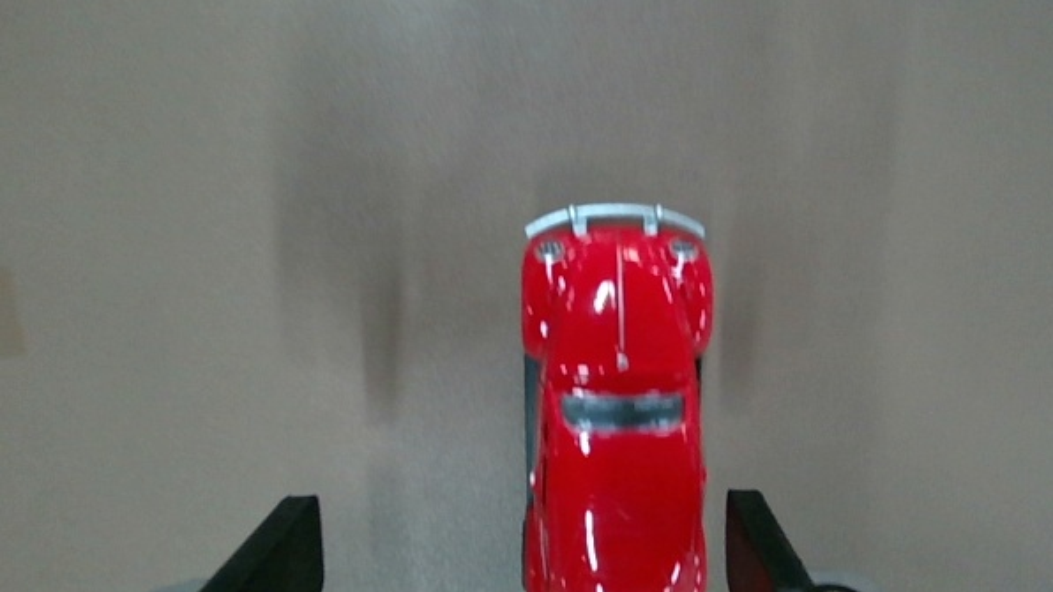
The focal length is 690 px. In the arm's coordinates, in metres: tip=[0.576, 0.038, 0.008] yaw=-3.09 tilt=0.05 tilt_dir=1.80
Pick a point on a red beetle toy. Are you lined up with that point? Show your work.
Red beetle toy: at (617, 453)
Going straight down, the gripper lands at: (527, 506)
Offset right in the picture ≈ 0.021 m
Offset up in the picture ≈ 0.021 m
Picture right, in the arm's axes = (cos(yaw), sin(yaw)) = (cos(-3.09), sin(-3.09)) = (-0.999, -0.052)
Picture up, in the arm's axes = (-sin(yaw), cos(yaw)) = (0.052, -0.999)
Move = offset right × picture right + offset up × picture up = 0.021 × (-0.999, -0.052) + 0.021 × (0.052, -0.999) = (-0.020, -0.022) m
Target = tip + move = (0.576, 0.038) + (-0.020, -0.022) = (0.556, 0.016) m
Length of the move = √((-0.020)² + (-0.022)²) = 0.030 m
Lined up (within 0.02 m)? 0.030 ≥ 0.02, so no
